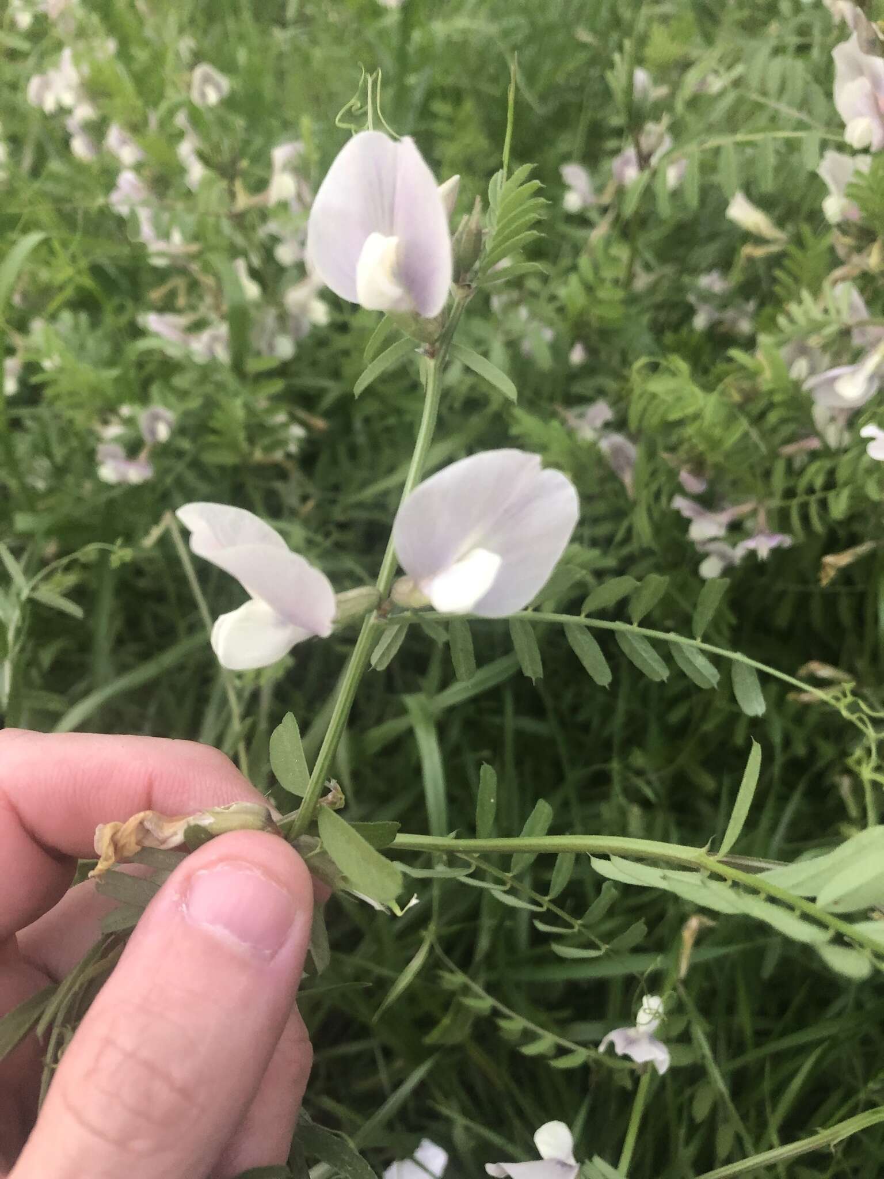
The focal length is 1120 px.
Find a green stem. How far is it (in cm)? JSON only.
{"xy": [384, 590], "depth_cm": 14.0}
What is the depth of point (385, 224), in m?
0.145
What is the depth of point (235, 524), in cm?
13.8
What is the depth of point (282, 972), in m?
0.174
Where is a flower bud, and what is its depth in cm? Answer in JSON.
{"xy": [468, 242], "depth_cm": 13.9}
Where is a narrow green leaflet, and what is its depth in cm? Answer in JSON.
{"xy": [743, 799], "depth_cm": 15.6}
